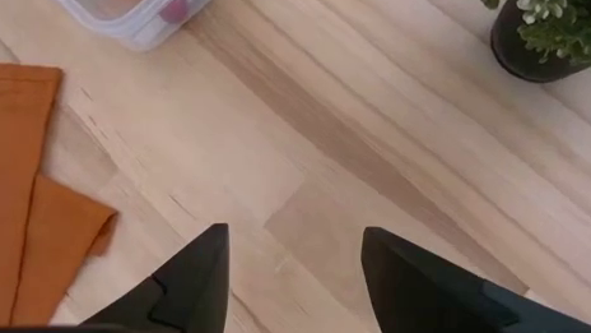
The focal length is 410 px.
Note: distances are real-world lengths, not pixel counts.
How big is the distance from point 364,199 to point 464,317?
0.226 metres

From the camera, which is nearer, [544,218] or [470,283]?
[470,283]

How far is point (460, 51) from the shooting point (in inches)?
12.53

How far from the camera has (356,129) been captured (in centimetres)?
30.5

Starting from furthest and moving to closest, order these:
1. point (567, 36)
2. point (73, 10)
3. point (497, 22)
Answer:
point (497, 22), point (73, 10), point (567, 36)

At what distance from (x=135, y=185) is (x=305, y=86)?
14.6 cm

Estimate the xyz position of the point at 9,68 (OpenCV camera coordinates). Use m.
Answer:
(-0.233, -0.080, 0.314)

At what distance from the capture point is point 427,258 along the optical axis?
0.293ft

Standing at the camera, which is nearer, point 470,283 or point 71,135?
point 470,283

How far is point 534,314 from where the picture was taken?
0.067 m

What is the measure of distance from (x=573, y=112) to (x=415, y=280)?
28.7cm

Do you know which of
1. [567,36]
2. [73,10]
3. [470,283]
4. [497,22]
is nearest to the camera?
[470,283]

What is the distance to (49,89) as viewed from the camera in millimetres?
308

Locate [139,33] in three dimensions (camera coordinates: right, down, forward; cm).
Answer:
(-11.1, -9.4, 28.3)

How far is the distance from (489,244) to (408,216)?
55 millimetres

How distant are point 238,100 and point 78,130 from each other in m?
0.127

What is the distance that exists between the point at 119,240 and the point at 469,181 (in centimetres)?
25.0

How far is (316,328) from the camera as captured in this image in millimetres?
275

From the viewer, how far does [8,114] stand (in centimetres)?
30.4

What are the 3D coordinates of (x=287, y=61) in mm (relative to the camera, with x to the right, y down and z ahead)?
(-7, -80, 317)

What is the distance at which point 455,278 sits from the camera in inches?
3.11

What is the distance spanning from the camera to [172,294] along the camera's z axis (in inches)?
2.60

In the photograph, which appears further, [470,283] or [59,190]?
[59,190]
